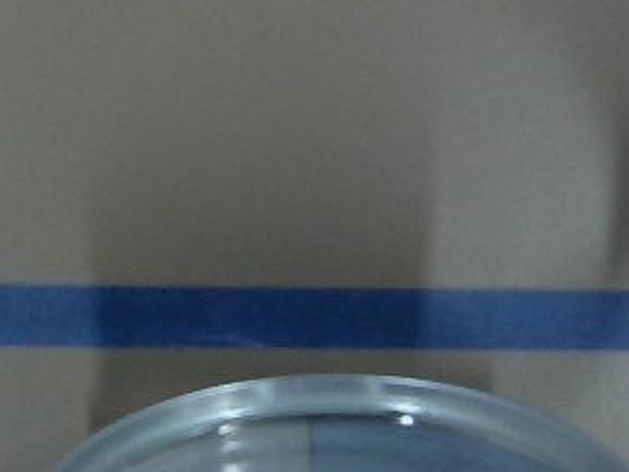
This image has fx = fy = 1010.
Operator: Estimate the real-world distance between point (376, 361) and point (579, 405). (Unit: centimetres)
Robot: Roughly 3.7 cm.
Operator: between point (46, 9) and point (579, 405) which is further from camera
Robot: Point (579, 405) is more distant.
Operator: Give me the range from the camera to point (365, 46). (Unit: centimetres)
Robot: Around 16.5 cm.
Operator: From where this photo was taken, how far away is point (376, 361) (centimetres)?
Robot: The depth is 17.9 cm.
